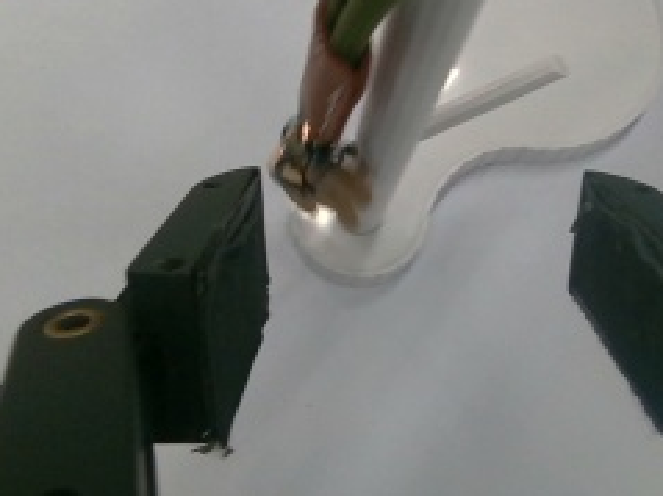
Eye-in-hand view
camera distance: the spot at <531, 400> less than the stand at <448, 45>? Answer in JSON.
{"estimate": false}
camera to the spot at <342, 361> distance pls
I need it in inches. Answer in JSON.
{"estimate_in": 9.8}
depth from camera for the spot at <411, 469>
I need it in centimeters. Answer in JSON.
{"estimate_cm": 24.0}
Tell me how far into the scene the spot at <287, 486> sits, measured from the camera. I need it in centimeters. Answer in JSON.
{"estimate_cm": 23.5}
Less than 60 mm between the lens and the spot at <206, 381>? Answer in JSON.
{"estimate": false}
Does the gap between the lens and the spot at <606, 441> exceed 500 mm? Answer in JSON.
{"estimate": false}
